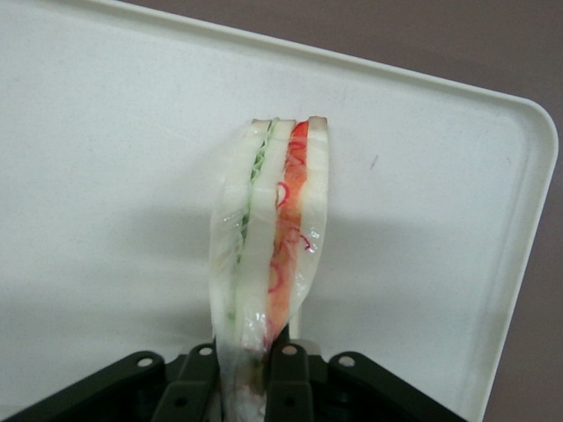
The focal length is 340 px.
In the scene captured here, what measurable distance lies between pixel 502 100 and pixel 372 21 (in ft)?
0.315

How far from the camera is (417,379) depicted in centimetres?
24.2

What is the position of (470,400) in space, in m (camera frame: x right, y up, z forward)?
(0.135, -0.134, 0.246)

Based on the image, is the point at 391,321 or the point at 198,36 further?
the point at 391,321

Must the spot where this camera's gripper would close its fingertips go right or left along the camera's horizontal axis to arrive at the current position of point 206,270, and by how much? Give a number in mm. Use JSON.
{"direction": "left", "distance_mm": 36}

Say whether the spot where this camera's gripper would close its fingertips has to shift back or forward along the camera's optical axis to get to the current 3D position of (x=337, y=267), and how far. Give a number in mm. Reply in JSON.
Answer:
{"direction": "forward", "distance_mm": 58}

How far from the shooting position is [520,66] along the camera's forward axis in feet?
0.712

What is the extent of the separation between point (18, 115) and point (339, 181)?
0.613 ft

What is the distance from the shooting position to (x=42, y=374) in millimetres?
211

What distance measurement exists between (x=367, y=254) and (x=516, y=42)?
16.4 cm

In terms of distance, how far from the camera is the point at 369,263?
0.223m

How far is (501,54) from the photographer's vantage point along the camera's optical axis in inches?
8.45

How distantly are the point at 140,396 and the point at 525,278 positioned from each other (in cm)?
25.3

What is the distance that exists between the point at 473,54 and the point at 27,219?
288 millimetres

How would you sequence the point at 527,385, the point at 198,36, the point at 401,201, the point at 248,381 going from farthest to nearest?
the point at 527,385 > the point at 401,201 > the point at 198,36 > the point at 248,381

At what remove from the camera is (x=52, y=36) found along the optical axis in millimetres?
185

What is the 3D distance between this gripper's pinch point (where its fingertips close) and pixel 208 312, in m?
0.065

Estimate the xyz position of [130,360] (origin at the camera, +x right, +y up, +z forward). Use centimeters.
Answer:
(-5.0, -4.7, 11.0)

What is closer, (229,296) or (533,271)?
(229,296)

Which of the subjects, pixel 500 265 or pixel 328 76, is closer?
pixel 328 76

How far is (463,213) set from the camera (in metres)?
0.225

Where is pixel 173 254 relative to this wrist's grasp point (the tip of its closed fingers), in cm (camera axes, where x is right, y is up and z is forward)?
(-5.6, 2.8, 4.6)

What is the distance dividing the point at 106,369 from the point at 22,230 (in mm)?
142

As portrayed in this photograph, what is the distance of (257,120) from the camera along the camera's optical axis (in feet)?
0.655

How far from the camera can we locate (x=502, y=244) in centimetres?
23.2

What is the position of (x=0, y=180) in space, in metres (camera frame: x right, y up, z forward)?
(-0.161, 0.020, 0.192)

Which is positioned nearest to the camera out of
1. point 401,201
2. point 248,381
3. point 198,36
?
point 248,381
